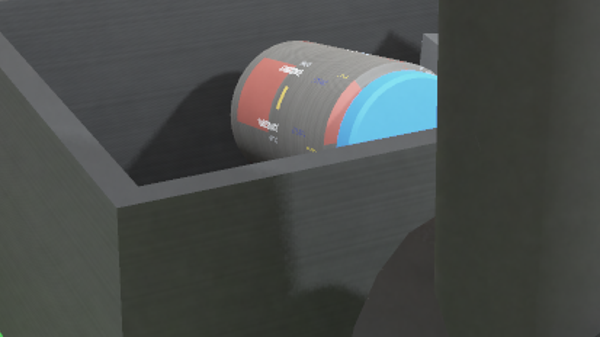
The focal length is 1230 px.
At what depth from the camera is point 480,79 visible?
1.138 ft

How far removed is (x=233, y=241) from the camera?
1.529 feet

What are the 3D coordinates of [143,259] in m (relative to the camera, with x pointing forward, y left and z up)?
(0.450, 0.057, -0.033)

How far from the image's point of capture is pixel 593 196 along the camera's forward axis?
1.163 ft

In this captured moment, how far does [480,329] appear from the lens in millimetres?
388

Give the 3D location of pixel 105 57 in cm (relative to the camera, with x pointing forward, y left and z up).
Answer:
(68.5, 10.8, 6.2)

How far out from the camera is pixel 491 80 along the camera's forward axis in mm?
344

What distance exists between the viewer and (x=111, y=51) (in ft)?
2.25

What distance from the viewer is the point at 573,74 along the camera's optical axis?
33.4cm

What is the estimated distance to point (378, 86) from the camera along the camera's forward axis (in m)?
0.57

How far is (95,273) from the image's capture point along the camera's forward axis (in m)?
0.48
